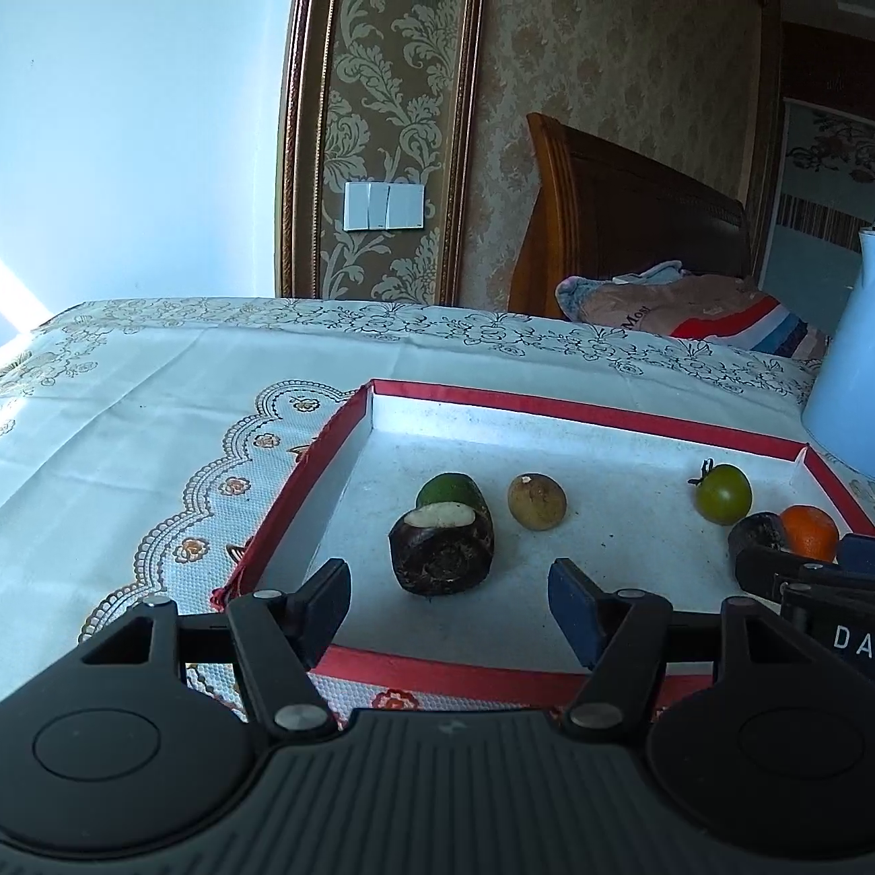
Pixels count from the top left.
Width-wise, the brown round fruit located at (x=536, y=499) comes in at 29 mm.
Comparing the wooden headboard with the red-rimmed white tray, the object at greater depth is the wooden headboard.
